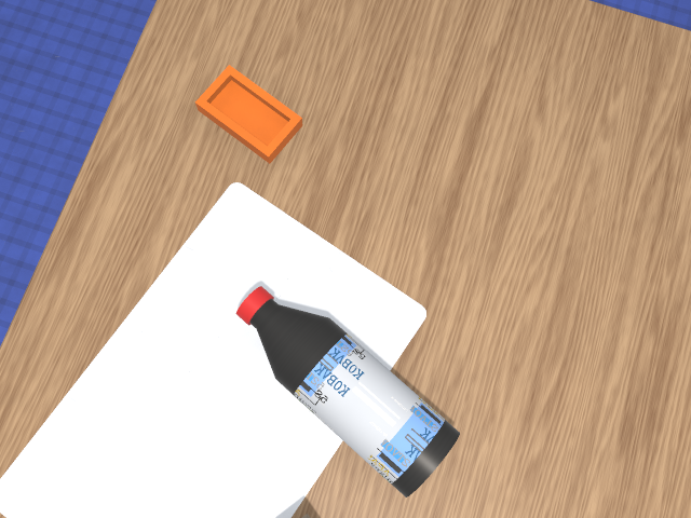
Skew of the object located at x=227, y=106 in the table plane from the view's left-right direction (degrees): 38
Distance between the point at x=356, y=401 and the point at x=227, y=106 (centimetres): 29.1
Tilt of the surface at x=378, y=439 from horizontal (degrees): 29
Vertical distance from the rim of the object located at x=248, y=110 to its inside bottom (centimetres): 0.9
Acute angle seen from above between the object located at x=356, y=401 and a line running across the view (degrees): 41
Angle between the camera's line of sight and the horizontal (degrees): 76
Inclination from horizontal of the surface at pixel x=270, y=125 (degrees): 0
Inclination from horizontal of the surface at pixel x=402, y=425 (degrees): 7
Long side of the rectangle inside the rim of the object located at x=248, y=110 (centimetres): 6.9
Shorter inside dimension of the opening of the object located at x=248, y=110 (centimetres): 3.2
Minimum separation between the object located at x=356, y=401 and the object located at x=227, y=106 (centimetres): 11.9
